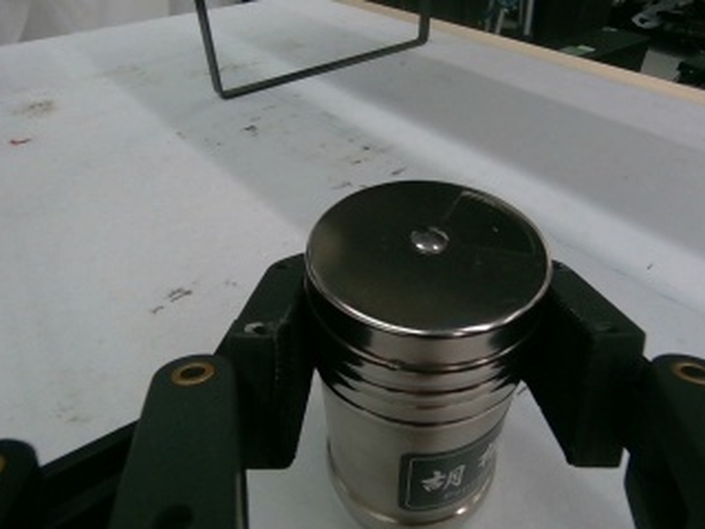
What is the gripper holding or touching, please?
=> A shiny metal shaker-style canister
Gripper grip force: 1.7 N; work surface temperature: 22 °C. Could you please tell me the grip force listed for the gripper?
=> 1.7 N
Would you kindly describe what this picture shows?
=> Two black gripper fingers are on either side of a shiny, cylindrical metal canister with a dark label, above a marked white surface with a thin dark metal frame behind it.
Quick one: the steel canister located at (426, 340) or the spot at pixel (560, 483), which is farther out from the camera? Answer in a sentence.
=> Between the spot at pixel (560, 483) and the steel canister located at (426, 340), the more distant from the lens is the spot at pixel (560, 483).
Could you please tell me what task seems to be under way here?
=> The robot appears to be grasping or moving a shiny metal container on a white surface.
